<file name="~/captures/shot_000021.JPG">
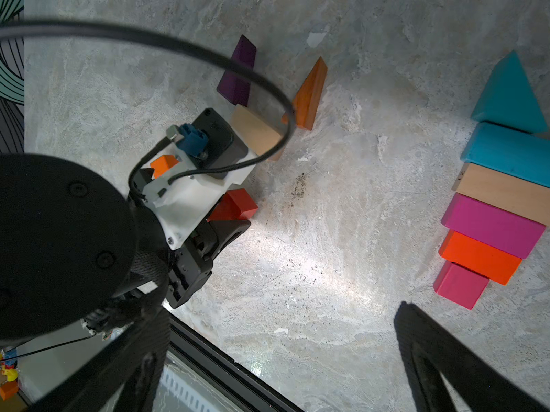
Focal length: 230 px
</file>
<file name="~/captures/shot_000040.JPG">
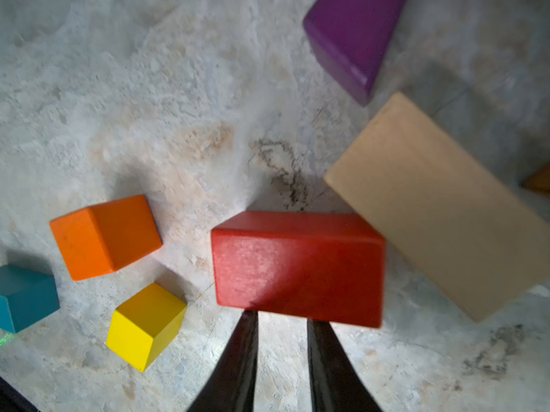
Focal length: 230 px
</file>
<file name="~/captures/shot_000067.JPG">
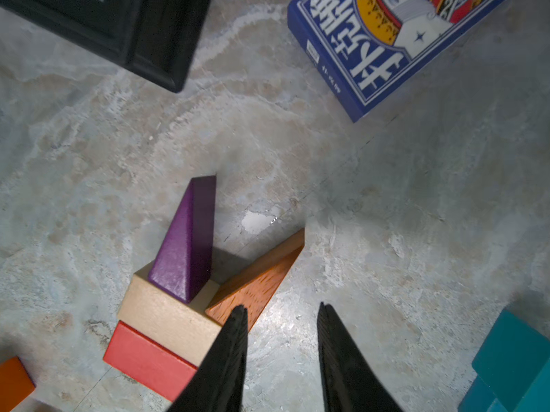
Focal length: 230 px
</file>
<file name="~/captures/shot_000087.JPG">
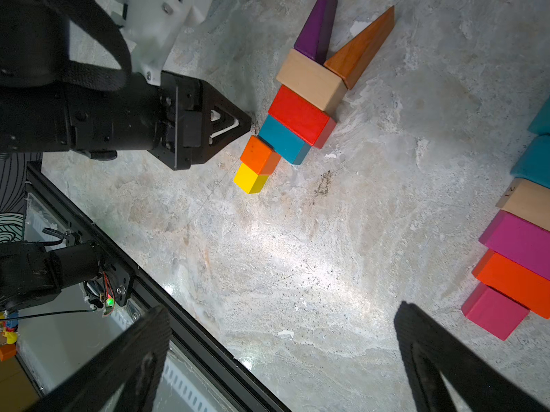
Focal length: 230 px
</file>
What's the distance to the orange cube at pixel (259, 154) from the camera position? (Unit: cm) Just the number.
24.3
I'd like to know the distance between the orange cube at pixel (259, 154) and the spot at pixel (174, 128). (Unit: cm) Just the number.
8.4
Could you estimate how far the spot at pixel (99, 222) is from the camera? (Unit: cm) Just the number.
41.5
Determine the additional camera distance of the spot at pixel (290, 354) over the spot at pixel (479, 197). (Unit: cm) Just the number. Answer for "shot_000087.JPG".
8.5
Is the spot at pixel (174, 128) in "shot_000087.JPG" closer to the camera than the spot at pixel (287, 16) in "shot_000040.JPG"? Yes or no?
no
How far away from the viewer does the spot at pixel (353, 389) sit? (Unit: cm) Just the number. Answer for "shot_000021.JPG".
26.0
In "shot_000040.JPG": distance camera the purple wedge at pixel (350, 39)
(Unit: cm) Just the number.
6.4
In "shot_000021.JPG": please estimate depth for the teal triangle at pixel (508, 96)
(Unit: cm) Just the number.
16.6
